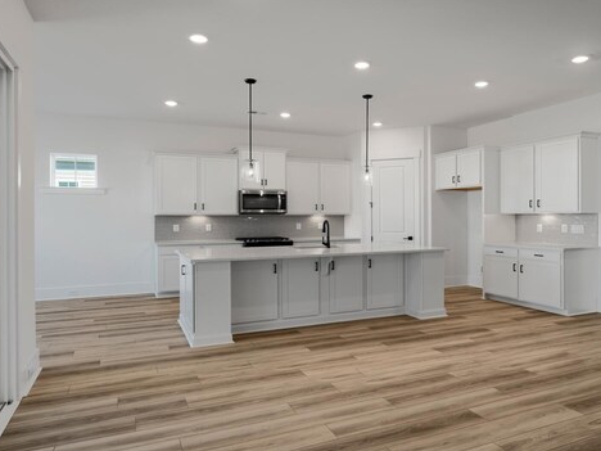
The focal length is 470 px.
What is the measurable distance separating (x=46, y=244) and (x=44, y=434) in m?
5.07

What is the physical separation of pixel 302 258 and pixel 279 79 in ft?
6.65

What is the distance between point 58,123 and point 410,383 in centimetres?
639

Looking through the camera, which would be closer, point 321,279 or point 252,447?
point 252,447

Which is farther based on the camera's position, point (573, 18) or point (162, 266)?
point (162, 266)

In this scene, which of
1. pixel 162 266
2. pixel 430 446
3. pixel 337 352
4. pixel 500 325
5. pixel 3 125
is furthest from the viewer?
pixel 162 266

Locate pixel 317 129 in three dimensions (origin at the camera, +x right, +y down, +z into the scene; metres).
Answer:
(0.31, -1.66, 8.08)

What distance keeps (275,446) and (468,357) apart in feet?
7.04

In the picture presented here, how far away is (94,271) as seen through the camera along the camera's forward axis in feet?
24.2

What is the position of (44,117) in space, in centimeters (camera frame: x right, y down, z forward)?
(-375, -159, 715)

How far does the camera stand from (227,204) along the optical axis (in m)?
7.65

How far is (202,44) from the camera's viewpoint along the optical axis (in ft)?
14.0

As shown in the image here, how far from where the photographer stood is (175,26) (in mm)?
3900

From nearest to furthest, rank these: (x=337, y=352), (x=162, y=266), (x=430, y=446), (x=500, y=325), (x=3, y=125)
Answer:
(x=430, y=446) < (x=3, y=125) < (x=337, y=352) < (x=500, y=325) < (x=162, y=266)

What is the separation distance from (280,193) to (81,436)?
17.9 feet

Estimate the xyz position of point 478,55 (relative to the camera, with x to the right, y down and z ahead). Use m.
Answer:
(1.72, -1.64, 4.43)

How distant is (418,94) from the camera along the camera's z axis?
5.81 metres

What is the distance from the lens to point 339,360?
401 cm

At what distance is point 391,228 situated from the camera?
7984mm

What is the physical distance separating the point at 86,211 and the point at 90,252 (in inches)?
24.7

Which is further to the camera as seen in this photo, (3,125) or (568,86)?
(568,86)

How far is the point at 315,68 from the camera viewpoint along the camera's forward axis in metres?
4.91

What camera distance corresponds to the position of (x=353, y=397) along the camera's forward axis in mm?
3191
